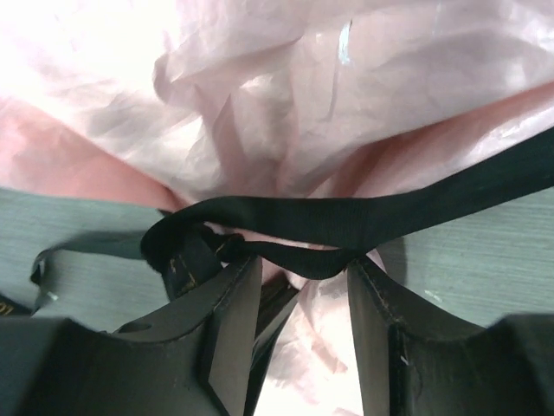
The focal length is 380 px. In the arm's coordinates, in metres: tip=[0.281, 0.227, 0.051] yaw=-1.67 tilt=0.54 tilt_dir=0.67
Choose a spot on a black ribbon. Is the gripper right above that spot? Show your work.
Black ribbon: at (467, 195)
Going straight down, the gripper lands at: (302, 258)
Offset right in the picture ≈ 0.056 m
Offset up in the picture ≈ 0.022 m
Picture right, in the arm's axes = (cos(yaw), sin(yaw)) = (cos(-1.67), sin(-1.67)) = (-0.099, -0.995)
Picture up, in the arm's axes = (-sin(yaw), cos(yaw)) = (0.995, -0.099)
Move = offset right · picture right + offset up · picture up = 0.056 · (-0.099, -0.995) + 0.022 · (0.995, -0.099) = (0.016, -0.058) m
Goal = tip + move = (0.281, 0.227) + (0.016, -0.058) = (0.297, 0.169) m
Length of the move = √(0.016² + (-0.058)²) = 0.060 m
Lined up (within 0.02 m)? 0.060 ≥ 0.02, so no
